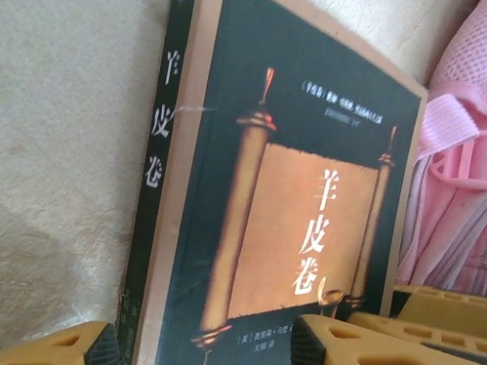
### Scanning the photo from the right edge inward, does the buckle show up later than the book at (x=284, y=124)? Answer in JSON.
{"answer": "no"}

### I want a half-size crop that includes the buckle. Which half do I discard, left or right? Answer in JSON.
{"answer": "left"}

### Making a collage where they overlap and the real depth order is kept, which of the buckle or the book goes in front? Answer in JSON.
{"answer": "the book"}

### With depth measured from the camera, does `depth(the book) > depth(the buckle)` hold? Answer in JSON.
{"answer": "no"}

